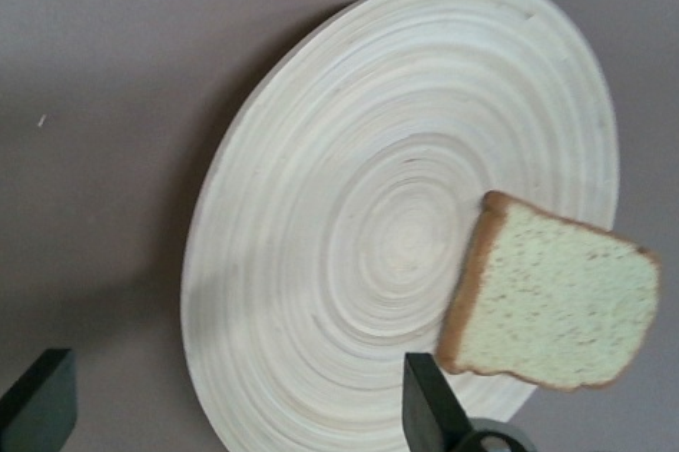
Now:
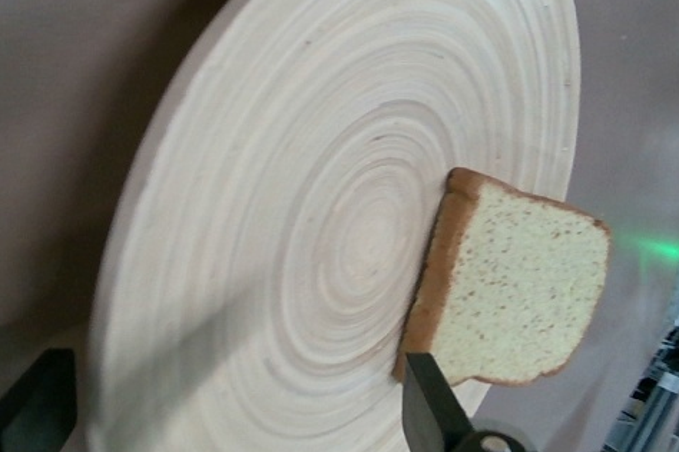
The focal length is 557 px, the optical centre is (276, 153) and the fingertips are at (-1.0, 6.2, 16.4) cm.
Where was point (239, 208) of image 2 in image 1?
[290, 198]
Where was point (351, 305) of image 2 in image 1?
[392, 291]
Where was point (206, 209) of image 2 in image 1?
[263, 194]
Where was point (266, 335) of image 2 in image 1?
[314, 297]
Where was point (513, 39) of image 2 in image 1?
[536, 87]
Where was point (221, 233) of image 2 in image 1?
[275, 213]
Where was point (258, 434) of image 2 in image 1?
[306, 370]
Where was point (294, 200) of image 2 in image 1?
[336, 200]
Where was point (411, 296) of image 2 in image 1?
[452, 295]
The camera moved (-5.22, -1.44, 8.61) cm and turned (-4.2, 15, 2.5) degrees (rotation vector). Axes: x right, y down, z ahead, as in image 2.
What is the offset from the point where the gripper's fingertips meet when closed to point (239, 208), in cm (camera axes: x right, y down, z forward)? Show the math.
Match in image 1: (290, 198)
Lens distortion: small
Without the rotation = (290, 198) rotated by (4.2, -15, -2.5) degrees = (143, 160)
Shift in x = 143 - 239 = -96 px
Pixels from centre = 143 - 276 = -133 px
Depth = (focal length * move right - pixels from centre * move ahead) / shift = (557 * (-5.22) - (-133) * 8.61) / (-96) = (-2907.54 - (-1145.13)) / (-96) = -1762.41 / (-96) = 18.4 cm
Right of the camera = (x - centre x) * depth / focal length = (239 - 276) * 18.4 / 557 = -1.2 cm
Down from the camera = (y - centre y) * depth / focal length = (208 - 153) * 18.4 / 557 = 1.8 cm
Offset = (right, down, depth) - fingertips = (-1.2, 1.8, 18.4) - (-1.0, 6.2, 16.4) = (-0.2, -4.4, 2.0) cm
Between the fingers? no
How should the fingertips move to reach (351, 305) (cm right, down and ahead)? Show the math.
Match in image 1: (392, 291)
Lens distortion: small
Without the rotation = (392, 291) rotated by (4.2, -15, -2.5) degrees = (249, 244)
Shift in x = 249 - 351 = -102 px
Pixels from centre = 249 - 276 = -27 px
Depth = (focal length * move right - pixels from centre * move ahead) / shift = (557 * (-5.22) - (-27) * 8.61) / (-102) = (-2907.54 - (-232.47)) / (-102) = -2675.07 / (-102) = 26.2 cm
Right of the camera = (x - centre x) * depth / focal length = (351 - 276) * 26.2 / 557 = 3.5 cm
Down from the camera = (y - centre y) * depth / focal length = (305 - 153) * 26.2 / 557 = 7.1 cm
Offset = (right, down, depth) - fingertips = (3.5, 7.1, 26.2) - (-1.0, 6.2, 16.4) = (4.5, 0.9, 9.8) cm
Between the fingers? no
